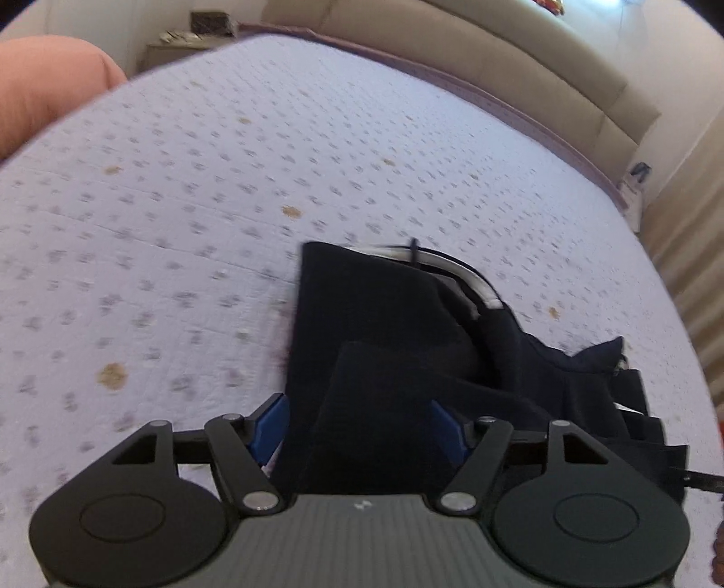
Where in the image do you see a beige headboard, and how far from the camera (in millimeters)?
[497,59], 999 millimeters

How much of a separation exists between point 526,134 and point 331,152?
1182mm

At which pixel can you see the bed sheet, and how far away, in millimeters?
[181, 203], 280 millimeters

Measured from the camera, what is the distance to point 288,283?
0.906 ft

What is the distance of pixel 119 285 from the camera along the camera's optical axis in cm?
21.2

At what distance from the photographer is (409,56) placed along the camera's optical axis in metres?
1.027

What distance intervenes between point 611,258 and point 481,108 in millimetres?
847

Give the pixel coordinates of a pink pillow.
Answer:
(40,81)

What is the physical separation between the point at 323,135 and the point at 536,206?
0.459 meters

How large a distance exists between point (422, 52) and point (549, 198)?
0.854 m

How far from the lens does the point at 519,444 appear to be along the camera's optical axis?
0.087 m

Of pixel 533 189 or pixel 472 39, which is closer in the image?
pixel 533 189

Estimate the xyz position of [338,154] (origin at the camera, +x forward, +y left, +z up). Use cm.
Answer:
(43.3, 3.7, 23.5)

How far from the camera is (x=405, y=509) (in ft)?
0.191

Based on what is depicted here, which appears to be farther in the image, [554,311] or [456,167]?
[456,167]

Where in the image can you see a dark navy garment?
[384,316]

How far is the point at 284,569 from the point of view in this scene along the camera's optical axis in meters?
0.043

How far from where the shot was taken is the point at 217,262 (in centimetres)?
26.1

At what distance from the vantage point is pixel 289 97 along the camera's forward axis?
20.17 inches

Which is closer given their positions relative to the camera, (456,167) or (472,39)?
(456,167)

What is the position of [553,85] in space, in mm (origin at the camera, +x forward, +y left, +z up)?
(1038, -831, 1037)
